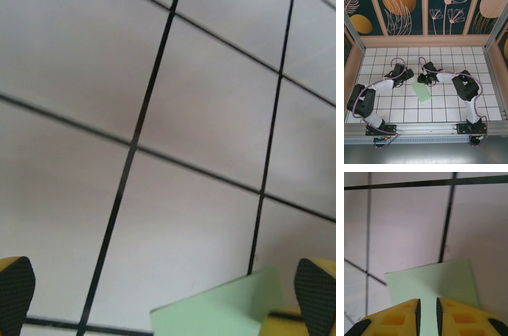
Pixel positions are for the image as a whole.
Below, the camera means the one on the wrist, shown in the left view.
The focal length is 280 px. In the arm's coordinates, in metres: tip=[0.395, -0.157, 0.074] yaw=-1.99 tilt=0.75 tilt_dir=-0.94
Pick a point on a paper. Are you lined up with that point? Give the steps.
Paper: pixel (225, 313)
Where the gripper would land if lowered straight down: (113, 250)
Offset right in the image ≈ 0.073 m
Offset up in the image ≈ -0.042 m
Image right, in the arm's axes = (cos(yaw), sin(yaw)) = (cos(-1.99), sin(-1.99)) = (-0.407, -0.913)
Image up, in the arm's axes = (-sin(yaw), cos(yaw)) = (0.913, -0.407)
Move = offset right · image right + offset up · image up = 0.073 · (-0.407, -0.913) + (-0.042) · (0.913, -0.407) = (-0.068, -0.050) m
Target = tip + move = (0.395, -0.157) + (-0.068, -0.050) = (0.327, -0.207) m
Distance to move = √((-0.068)² + (-0.050)²) = 0.084 m
Lined up (within 0.02 m)? 0.084 ≥ 0.02, so no
